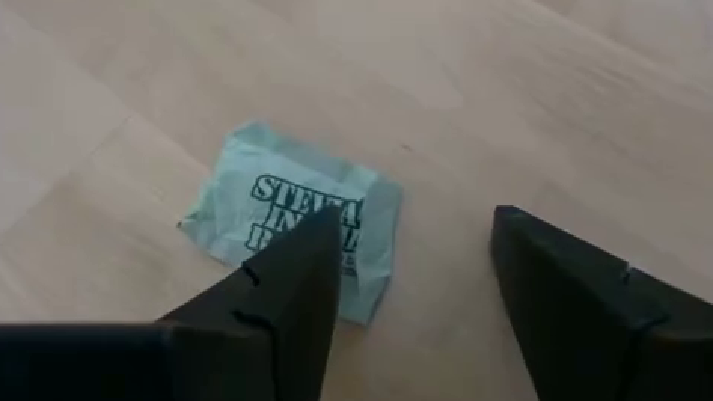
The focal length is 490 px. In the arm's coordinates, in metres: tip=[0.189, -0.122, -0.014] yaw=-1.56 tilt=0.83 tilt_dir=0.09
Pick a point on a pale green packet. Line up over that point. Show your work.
Pale green packet: at (278, 178)
Going straight down, the gripper lands at: (416, 231)
Offset right in the image ≈ -0.034 m
Offset up in the image ≈ 0.014 m
Image right, in the arm's axes = (cos(yaw), sin(yaw)) = (cos(-1.56), sin(-1.56)) = (0.011, -1.000)
Image up, in the arm's axes = (-sin(yaw), cos(yaw)) = (1.000, 0.011)
Move = offset right × image right + offset up × image up = -0.034 × (0.011, -1.000) + 0.014 × (1.000, 0.011) = (0.014, 0.034) m
New position = tip + move = (0.189, -0.122) + (0.014, 0.034) = (0.203, -0.088) m
Distance to move = √(0.014² + 0.034²) = 0.037 m
Lined up before the move (within 0.02 m)? 0.037 ≥ 0.02, so no
